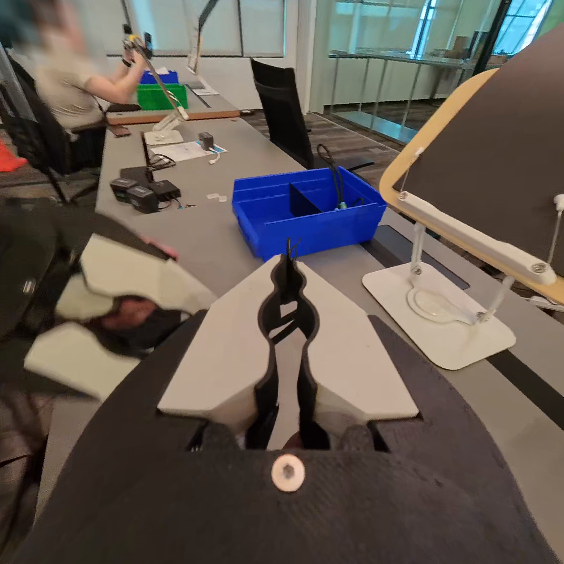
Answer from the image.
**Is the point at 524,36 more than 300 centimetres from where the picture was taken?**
yes

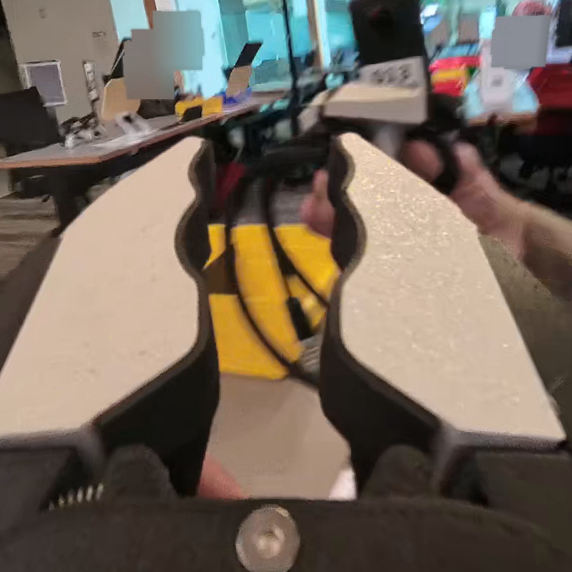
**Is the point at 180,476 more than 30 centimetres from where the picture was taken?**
yes

